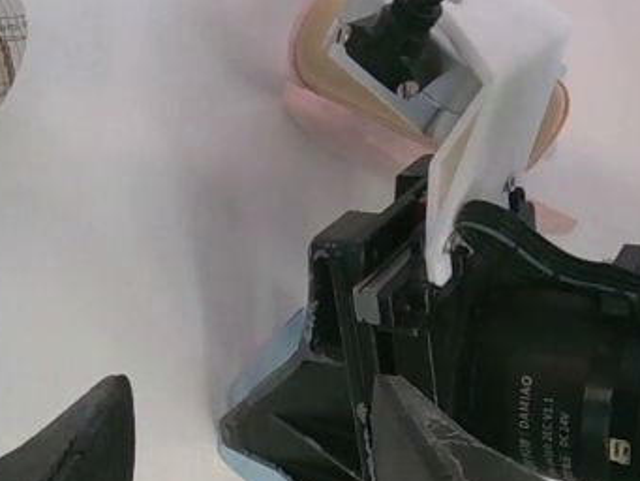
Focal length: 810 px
Operator: What's the z-distance of pixel (222,57) from the camera? (Unit: metres)
Robot: 0.357 m.
Operator: What is the distance between pixel (254,181) and pixel (171,162), measured point to point? (Unit: metres)
Robot: 0.039 m.
Operator: I want to know how far pixel (186,404) is from pixel (308,459). (Unit: metres)
Robot: 0.054 m.
Operator: Could you work out the distance between pixel (17,363) and pixel (222,57)? (Unit: metres)
Robot: 0.165 m.
Operator: camera to pixel (254,181) longer than camera to pixel (17,363)?
Robot: Yes.
Operator: which one is more distant pixel (171,162) or pixel (308,459)
Robot: Pixel (171,162).
